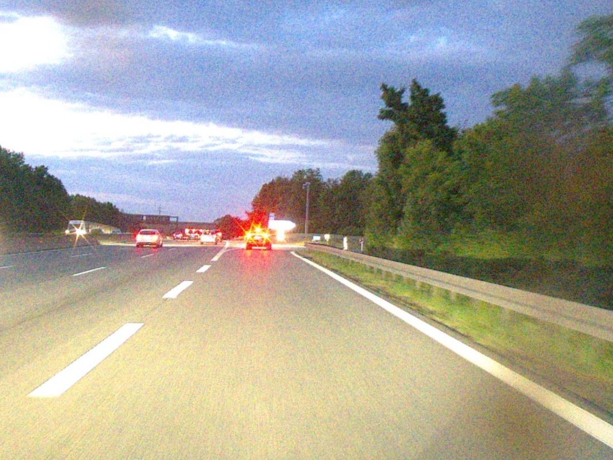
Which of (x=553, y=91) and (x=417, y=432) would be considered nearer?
(x=417, y=432)

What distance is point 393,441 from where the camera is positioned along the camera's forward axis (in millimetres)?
6539

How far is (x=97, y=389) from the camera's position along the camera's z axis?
860 cm

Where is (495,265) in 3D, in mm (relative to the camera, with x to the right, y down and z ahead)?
(5218, 935, 25138)

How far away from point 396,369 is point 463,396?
1.80 m

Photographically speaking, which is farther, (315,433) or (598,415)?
(598,415)

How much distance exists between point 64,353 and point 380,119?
1386 inches

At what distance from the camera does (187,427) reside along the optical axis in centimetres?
710

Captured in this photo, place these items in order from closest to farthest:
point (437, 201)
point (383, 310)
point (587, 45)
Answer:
point (383, 310)
point (587, 45)
point (437, 201)

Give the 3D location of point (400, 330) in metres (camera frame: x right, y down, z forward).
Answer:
(1.42, 1.45, 13.74)

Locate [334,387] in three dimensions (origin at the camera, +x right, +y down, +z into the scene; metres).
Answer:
(0.28, 1.45, 8.77)

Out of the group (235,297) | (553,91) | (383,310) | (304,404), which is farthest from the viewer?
(553,91)

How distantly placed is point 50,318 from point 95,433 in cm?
898

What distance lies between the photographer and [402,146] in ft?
142

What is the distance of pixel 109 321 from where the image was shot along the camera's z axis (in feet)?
48.8

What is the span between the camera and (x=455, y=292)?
61.2 ft

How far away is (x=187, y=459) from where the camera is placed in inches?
233

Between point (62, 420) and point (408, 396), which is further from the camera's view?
point (408, 396)

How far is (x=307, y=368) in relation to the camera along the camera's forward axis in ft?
33.3

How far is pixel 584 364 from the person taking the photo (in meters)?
10.4

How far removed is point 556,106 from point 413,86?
1338 centimetres

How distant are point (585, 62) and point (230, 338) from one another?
9680 millimetres

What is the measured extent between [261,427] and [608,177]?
14.6 m
